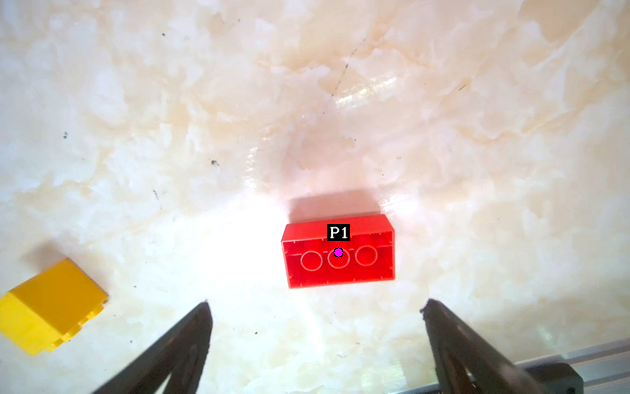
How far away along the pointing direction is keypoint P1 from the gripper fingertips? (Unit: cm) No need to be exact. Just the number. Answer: 4
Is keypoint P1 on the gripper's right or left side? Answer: right
